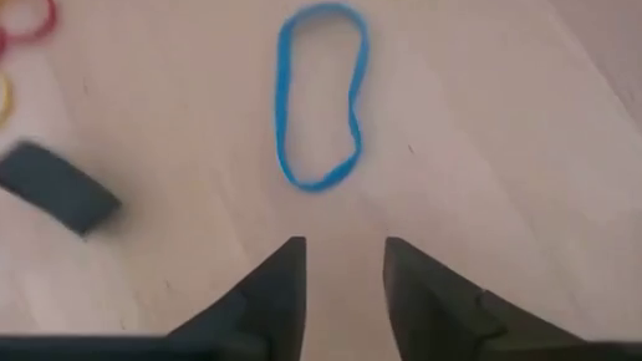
Operator: The small dark block near (x=30, y=171), left of the hand or right of it? Return JSON.
Robot: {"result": "left"}
Operator: Given the gripper's current pointing direction, how far ahead of the fingertips is the small dark block near (x=30, y=171)? Report lengths in m. Return JSON.
Robot: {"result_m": 0.049}
Operator: Teleop check: in the wrist view, should I jog up or down to line up with the small dark block near (x=30, y=171), and how far? Report lengths in m. Return JSON. Use signs: + is up.
Robot: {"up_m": 0.010}
